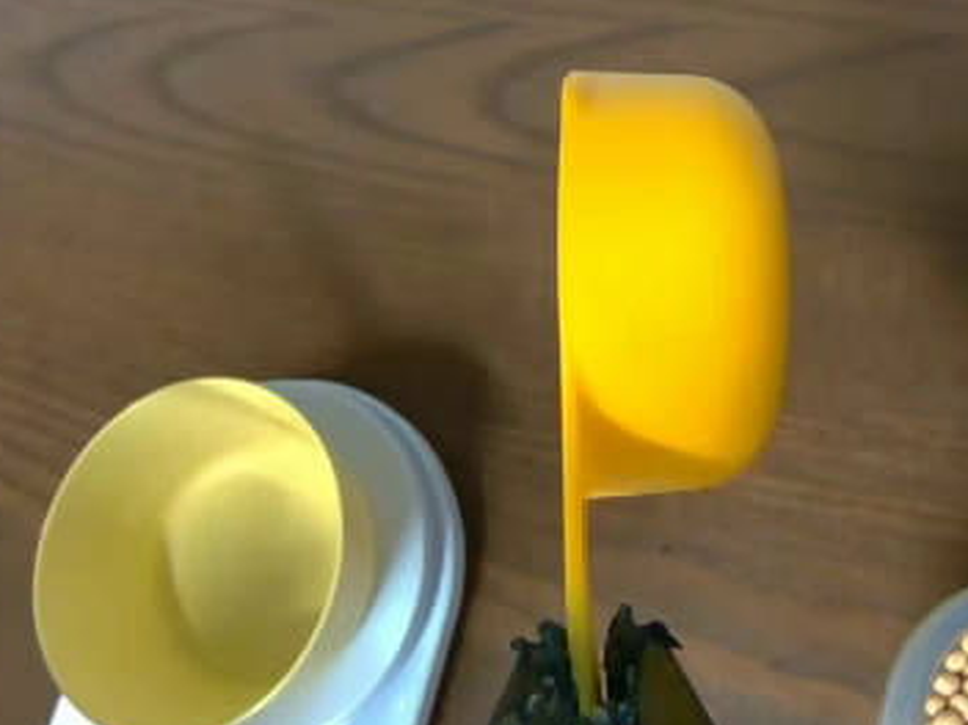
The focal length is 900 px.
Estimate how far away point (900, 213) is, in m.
0.351
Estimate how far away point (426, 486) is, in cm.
33.4
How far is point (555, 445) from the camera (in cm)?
36.7
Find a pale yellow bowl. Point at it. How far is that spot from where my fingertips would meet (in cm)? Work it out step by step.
Where the fingertips would meet: pixel (566, 721), depth ≈ 9.5 cm
Pale yellow bowl: pixel (199, 577), depth ≈ 33.8 cm
Ahead = object depth - fingertip depth = 33.8 - 9.5 = 24.3 cm
Right of the fingertips ≈ -13.9 cm
Down from the fingertips ≈ 3.5 cm
Total distance = sqrt(ahead^2 + right^2 + down^2) = sqrt(24.3^2 + (-13.9)^2 + 3.5^2) = 28.2 cm
